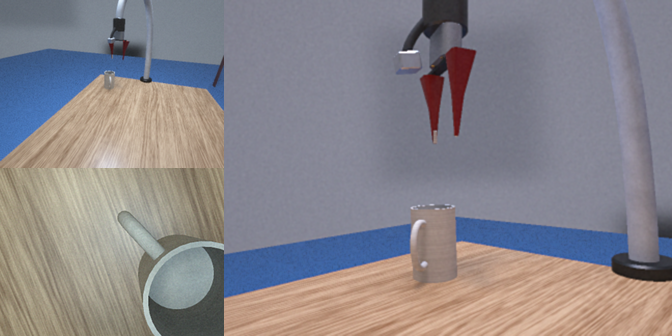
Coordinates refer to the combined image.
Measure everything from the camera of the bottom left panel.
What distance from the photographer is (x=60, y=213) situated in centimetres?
29.9

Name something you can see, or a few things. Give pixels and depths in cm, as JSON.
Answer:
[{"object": "mug", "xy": [195, 292], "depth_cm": 29.5}]

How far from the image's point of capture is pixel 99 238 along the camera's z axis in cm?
29.9

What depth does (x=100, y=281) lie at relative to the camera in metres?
0.302

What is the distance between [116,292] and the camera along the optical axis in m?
0.303

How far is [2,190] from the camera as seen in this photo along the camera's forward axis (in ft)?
0.983

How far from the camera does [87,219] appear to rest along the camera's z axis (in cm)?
29.8

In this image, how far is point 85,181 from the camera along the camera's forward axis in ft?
0.969

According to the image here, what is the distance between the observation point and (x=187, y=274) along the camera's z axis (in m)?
0.294

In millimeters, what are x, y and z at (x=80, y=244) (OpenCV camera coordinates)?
(-27, -6, 300)

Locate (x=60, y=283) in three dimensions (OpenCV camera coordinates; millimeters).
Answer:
(-46, 28, 304)
